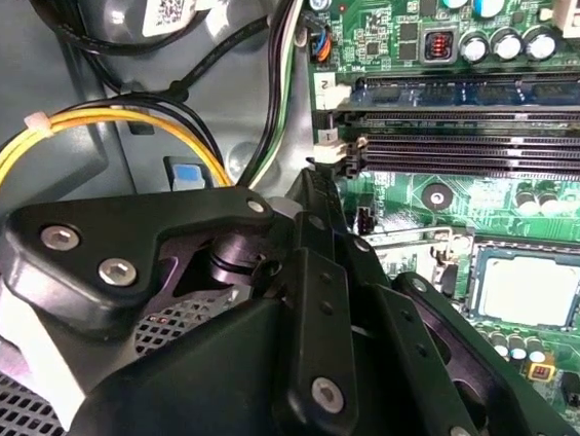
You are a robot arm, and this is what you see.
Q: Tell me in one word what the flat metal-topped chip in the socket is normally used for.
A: Computing
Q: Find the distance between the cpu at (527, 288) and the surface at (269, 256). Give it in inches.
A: 4.4 inches
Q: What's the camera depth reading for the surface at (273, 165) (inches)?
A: 7.4 inches
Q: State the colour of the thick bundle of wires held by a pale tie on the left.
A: The bundle of wires is yellow.
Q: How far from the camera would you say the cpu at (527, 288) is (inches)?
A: 6.4 inches
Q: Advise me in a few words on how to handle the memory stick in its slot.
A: Release the clips, hold it by the edges.
